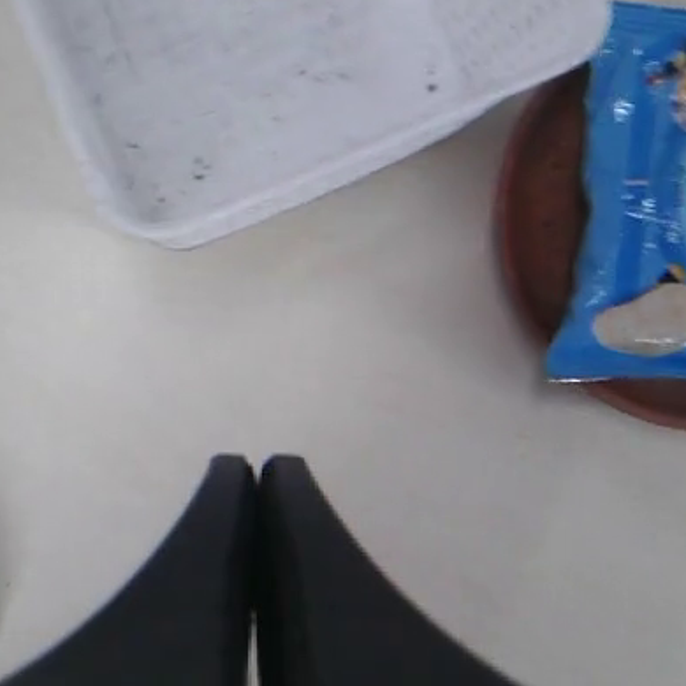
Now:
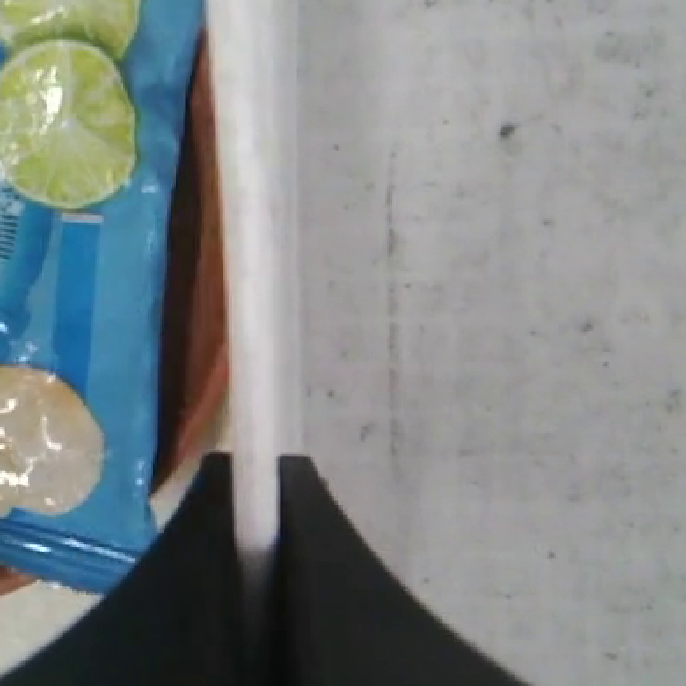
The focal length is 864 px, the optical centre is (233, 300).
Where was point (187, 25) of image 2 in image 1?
out of view
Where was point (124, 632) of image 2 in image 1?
on the gripper
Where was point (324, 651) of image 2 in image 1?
on the gripper
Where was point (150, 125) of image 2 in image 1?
out of view
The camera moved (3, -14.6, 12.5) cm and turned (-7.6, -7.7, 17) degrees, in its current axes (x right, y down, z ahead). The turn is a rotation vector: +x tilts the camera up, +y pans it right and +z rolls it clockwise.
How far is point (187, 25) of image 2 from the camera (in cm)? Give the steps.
In image 1: out of view, so can't triangulate
Depth by eye ≈ 14.2 cm
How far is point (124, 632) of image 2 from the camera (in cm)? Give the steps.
In image 1: it moves with the camera, so can't triangulate
Depth by eye ≈ 7.2 cm
